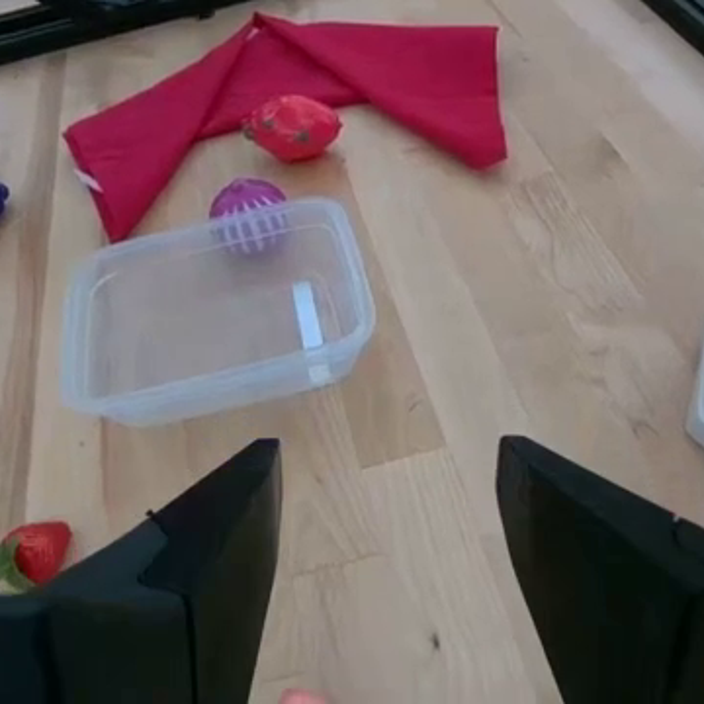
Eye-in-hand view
> Starting your eye at the red fruit at x=292, y=126 in the image and moving it to the red strawberry at x=22, y=560, does your gaze move left or right?
Left
> Which way should the wrist camera pan, right or left, to bring the red strawberry at x=22, y=560 to the middle of the image?
Left
> If you slide a card upward over the picture from the bottom, which of the purple-and-white striped ball or the red strawberry at x=22, y=560 disappears later?
The purple-and-white striped ball
> Towing the red strawberry at x=22, y=560 and the red fruit at x=292, y=126 away from the lens together, is the red strawberry at x=22, y=560 the trailing one?
Yes
> Reading the picture as a north-up map, is the red strawberry at x=22, y=560 further north than the purple-and-white striped ball?
No
